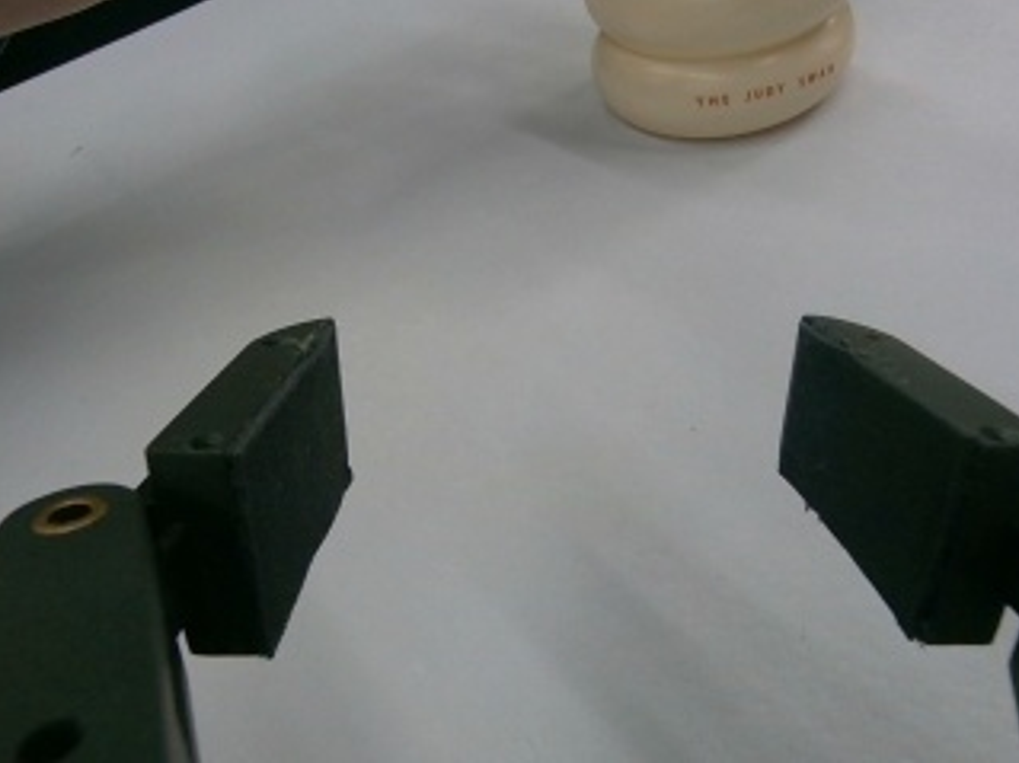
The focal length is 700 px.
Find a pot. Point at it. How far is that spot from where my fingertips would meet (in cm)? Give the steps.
Where the fingertips would meet: at (571, 420), depth ≈ 11.2 cm
Pot: at (723, 62), depth ≈ 24.7 cm
Ahead = object depth − fingertip depth = 24.7 − 11.2 = 13.5 cm
Right of the fingertips ≈ 6.5 cm
Down from the fingertips ≈ -12.0 cm
Straight-line distance = √(ahead² + right² + down²) = √(13.5² + 6.5² + (-12.0)²) = 19.2 cm
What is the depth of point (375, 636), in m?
0.16
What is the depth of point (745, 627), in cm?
14.8
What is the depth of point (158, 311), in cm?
27.0
